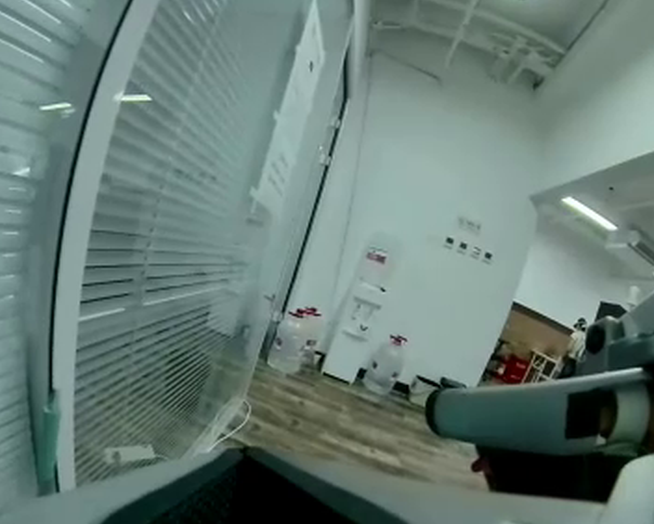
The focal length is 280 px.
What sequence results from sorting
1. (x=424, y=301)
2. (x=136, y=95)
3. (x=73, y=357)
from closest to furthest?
(x=73, y=357) < (x=136, y=95) < (x=424, y=301)

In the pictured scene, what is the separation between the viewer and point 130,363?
1.263 ft

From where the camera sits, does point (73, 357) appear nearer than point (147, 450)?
Yes

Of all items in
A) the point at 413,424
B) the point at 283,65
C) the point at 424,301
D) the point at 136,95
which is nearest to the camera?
the point at 136,95

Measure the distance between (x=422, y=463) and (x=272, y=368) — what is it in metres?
1.293

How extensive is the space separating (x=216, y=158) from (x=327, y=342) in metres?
2.239

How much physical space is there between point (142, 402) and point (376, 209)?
2499 mm

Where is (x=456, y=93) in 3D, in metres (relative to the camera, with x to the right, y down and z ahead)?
(1.335, -1.654, 2.700)

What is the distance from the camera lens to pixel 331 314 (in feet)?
8.602

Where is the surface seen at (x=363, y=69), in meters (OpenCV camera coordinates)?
(0.422, -1.794, 2.546)

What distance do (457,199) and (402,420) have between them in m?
1.976

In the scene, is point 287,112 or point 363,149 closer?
point 287,112

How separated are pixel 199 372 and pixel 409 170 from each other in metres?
2.551

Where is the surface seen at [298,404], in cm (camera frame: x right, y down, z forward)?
(-15.5, 94.8, 174.2)

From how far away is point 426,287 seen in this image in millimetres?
2652

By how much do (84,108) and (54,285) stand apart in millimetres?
178

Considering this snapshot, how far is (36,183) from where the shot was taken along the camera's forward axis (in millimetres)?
175

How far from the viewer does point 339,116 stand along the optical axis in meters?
2.448

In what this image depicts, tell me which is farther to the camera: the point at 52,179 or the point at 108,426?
the point at 108,426

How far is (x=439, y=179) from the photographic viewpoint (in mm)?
2688

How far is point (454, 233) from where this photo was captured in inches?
105.22

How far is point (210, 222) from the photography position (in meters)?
0.564

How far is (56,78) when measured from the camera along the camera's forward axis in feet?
0.550
